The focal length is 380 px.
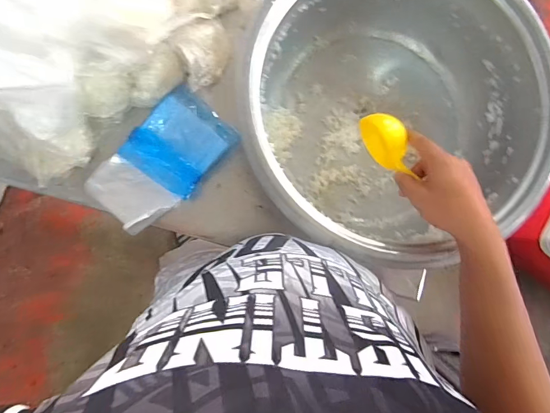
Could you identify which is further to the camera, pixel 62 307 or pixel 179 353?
pixel 62 307

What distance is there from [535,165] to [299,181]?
1.122ft

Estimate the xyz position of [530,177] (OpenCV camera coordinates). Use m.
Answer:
(0.342, -0.039, 0.493)

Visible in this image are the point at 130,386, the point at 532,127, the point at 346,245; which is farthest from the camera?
the point at 532,127

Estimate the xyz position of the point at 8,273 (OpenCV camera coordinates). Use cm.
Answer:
(-90.0, 22.2, 137.7)

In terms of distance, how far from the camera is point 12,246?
1364 millimetres

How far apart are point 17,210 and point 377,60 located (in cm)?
127.3

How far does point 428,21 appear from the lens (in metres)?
0.619

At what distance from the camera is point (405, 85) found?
0.654 m

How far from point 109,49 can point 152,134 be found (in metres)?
0.270

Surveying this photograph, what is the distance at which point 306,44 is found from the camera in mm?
636

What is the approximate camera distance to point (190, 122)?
61.6cm

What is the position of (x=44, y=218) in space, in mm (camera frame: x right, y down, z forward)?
(-779, 37, 1358)

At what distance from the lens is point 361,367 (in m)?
0.242

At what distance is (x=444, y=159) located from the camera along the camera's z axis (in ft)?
1.439

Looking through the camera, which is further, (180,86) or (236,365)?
(180,86)

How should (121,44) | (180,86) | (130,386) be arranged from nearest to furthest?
(130,386), (121,44), (180,86)

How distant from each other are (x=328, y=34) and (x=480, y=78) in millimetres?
266

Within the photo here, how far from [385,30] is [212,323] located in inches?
24.29

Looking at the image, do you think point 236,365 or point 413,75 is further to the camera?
point 413,75

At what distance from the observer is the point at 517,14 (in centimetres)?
49.5

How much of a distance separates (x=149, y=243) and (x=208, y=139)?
803 mm

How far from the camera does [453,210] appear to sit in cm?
42.0
